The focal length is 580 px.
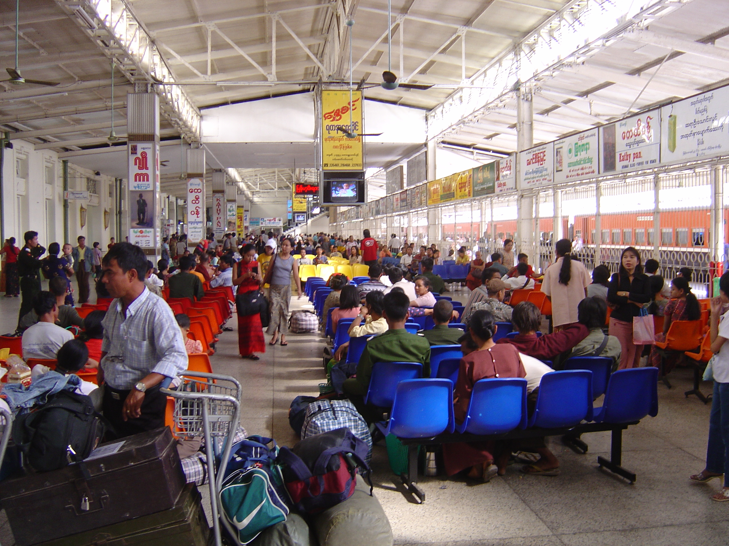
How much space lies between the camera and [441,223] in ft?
65.9

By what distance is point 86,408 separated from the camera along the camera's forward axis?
2441 mm

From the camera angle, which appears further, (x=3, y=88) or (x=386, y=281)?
(x=3, y=88)

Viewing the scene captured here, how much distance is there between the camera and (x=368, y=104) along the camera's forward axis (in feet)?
69.7

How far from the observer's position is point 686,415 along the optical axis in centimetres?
540

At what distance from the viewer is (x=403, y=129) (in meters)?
21.5

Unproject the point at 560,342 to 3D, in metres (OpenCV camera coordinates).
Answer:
(1.51, 0.54, 4.50)

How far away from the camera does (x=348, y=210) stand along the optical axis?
3816 cm

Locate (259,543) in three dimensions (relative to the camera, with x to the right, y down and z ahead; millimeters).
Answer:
(-505, 1295, 2797)

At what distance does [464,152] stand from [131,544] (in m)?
24.3

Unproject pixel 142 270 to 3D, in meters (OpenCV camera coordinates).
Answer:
(-1.08, -0.01, 2.85)

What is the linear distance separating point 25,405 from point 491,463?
2.98 metres

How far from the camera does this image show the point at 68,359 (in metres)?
3.45

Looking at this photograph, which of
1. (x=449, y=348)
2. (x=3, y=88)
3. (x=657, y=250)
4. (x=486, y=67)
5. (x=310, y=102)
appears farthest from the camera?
(x=310, y=102)

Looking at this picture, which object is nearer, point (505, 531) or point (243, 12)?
point (505, 531)

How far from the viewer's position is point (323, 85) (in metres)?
14.7

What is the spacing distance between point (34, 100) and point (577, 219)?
515 inches

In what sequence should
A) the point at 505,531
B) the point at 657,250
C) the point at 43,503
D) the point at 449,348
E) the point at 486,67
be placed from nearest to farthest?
1. the point at 43,503
2. the point at 505,531
3. the point at 449,348
4. the point at 657,250
5. the point at 486,67

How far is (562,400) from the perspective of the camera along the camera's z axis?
3873mm

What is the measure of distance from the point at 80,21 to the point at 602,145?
27.1 ft

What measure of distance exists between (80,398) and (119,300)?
0.56 meters

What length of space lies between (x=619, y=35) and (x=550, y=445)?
25.9ft

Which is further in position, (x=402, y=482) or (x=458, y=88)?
(x=458, y=88)
